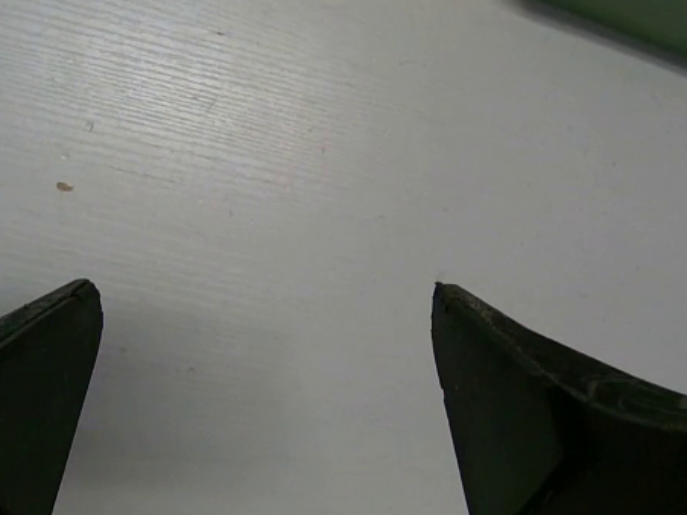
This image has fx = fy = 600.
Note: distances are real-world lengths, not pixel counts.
Straight-line distance, point 601,489 to point 131,137: 24.3 centimeters.
Seen from the camera, point 377,46 lies at a depth of 30.8 centimeters.
In the comparison between point 228,96 and point 601,489, the closer to the camera is point 601,489.
